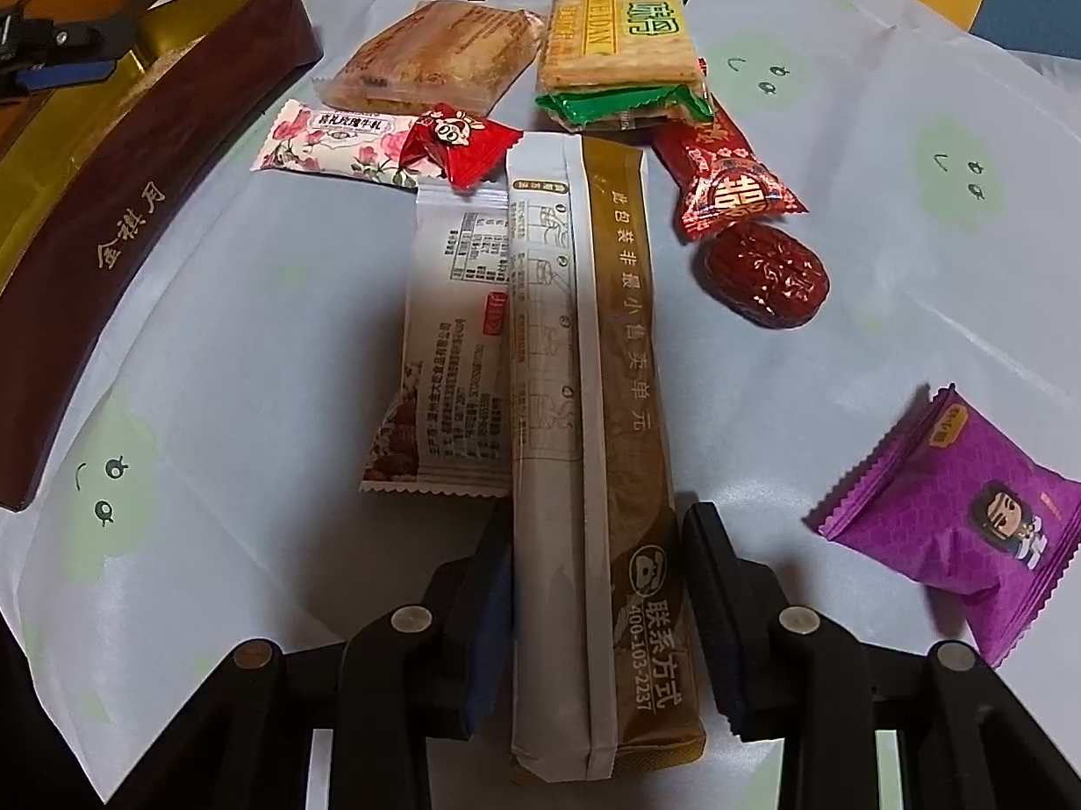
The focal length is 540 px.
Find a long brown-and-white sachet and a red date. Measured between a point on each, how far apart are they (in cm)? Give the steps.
Long brown-and-white sachet: at (589, 427), depth ≈ 11.5 cm
Red date: at (764, 270), depth ≈ 13.2 cm
Offset in the image plane ≈ 5.8 cm
Depth offset = 13.2 - 11.5 = 1.7 cm
Straight-line distance = √(offset in the image plane² + depth offset²) = √(5.8² + 1.7²) = 6.0 cm
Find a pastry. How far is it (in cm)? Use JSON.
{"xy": [432, 52], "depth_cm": 16.2}
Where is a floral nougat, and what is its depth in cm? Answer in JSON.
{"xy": [325, 138], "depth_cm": 15.7}
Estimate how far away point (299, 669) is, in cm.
6.7
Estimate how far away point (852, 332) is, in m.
0.143
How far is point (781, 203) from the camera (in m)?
0.148
